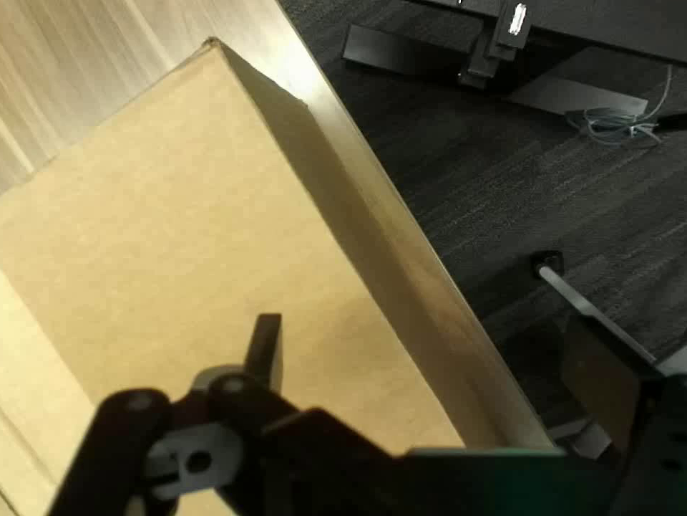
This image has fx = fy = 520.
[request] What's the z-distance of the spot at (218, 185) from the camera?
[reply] 21.7 cm.
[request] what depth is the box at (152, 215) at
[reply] 22.1 cm.
